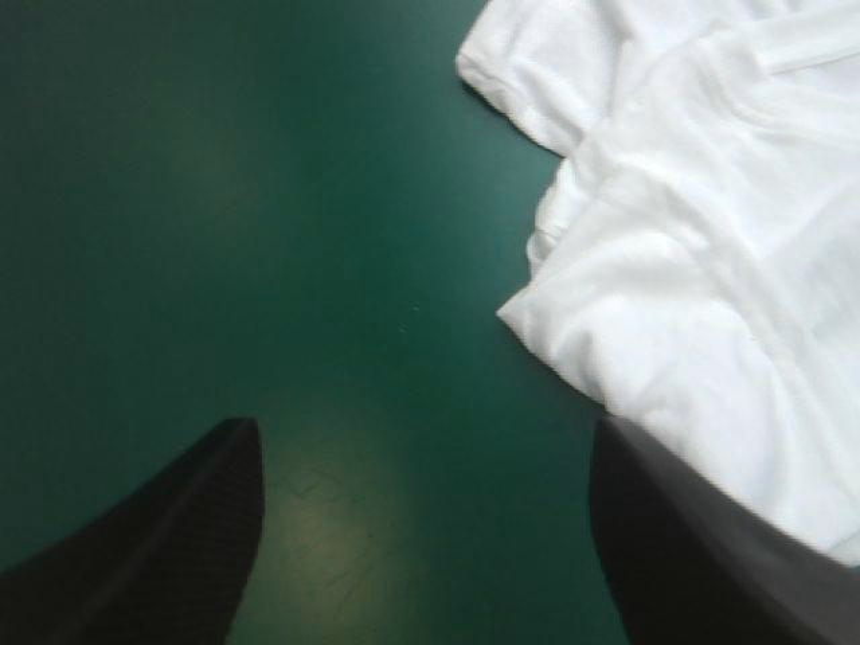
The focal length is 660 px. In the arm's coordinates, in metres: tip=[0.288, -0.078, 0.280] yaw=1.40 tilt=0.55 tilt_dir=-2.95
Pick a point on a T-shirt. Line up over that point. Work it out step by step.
T-shirt: pixel (699, 229)
Where the gripper would land: (518, 413)
Error right in the picture ≈ 0.084 m
Error up in the picture ≈ 0.079 m
Picture right, in the arm's axes = (cos(yaw), sin(yaw)) = (cos(1.40), sin(1.40)) = (0.170, 0.985)
Picture up, in the arm's axes = (-sin(yaw), cos(yaw)) = (-0.985, 0.170)
Move = error right × picture right + error up × picture up = 0.084 × (0.170, 0.985) + 0.079 × (-0.985, 0.170) = (-0.064, 0.096) m
New position = tip + move = (0.288, -0.078) + (-0.064, 0.096) = (0.224, 0.018) m
Length of the move = √((-0.064)² + 0.096²) = 0.115 m
Lined up before moving (within 0.02 m)? 0.115 ≥ 0.02, so no
